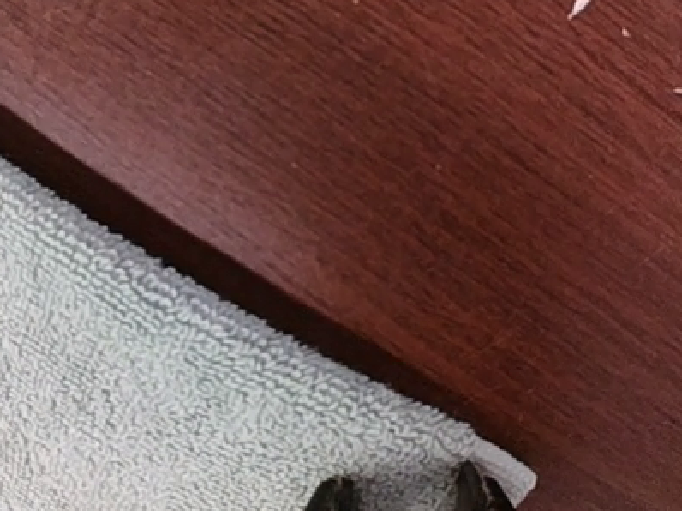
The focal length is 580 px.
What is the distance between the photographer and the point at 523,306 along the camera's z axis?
0.296ft

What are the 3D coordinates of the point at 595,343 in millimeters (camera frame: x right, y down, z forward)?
(42, 16, 91)

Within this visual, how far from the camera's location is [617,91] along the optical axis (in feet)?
0.265

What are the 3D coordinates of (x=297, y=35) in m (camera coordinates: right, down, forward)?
(-0.007, -0.033, 0.084)

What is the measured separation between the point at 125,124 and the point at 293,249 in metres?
0.035

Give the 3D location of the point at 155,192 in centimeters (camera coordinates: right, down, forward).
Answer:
(-3.1, -1.0, 9.2)

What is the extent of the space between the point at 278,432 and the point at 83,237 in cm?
4.6

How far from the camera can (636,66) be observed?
79 millimetres

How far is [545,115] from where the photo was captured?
0.272ft

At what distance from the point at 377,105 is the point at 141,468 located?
78mm

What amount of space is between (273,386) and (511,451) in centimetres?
4.3

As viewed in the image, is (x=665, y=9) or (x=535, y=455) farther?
(x=535, y=455)

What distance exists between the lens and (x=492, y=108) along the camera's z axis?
84 millimetres

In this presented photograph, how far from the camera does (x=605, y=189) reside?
84 mm

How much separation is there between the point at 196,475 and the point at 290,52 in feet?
0.246

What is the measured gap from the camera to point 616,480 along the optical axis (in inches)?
3.80

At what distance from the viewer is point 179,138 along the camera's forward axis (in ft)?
0.294

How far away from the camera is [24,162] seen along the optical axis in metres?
0.094
